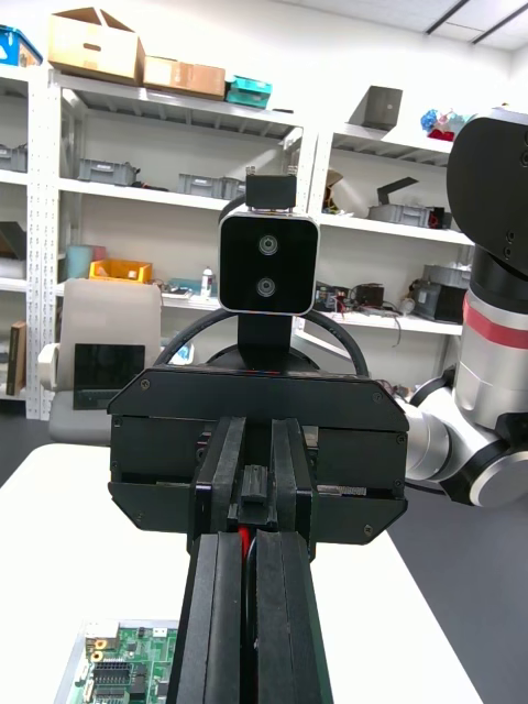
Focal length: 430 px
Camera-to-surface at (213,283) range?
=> 2.78m
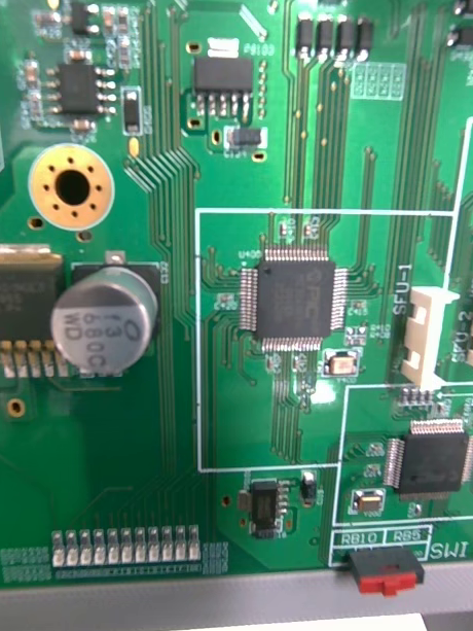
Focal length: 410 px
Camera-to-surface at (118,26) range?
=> 0.04m
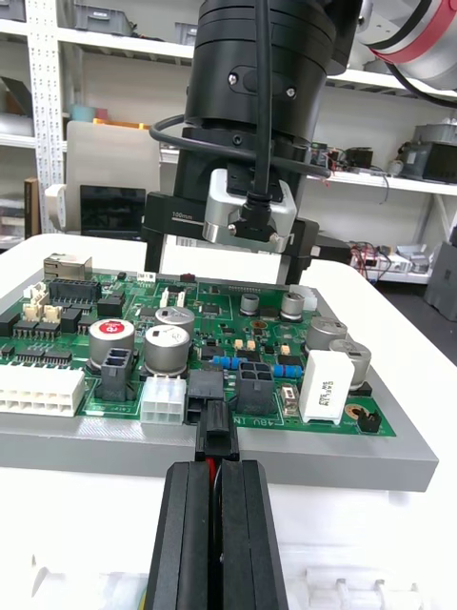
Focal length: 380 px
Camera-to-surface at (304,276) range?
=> 0.78m
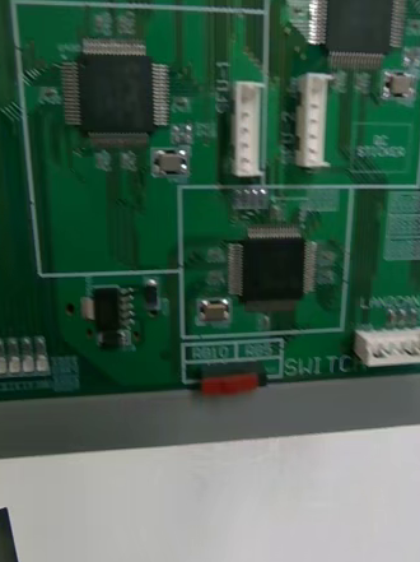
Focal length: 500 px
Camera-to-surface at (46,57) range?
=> 0.07m
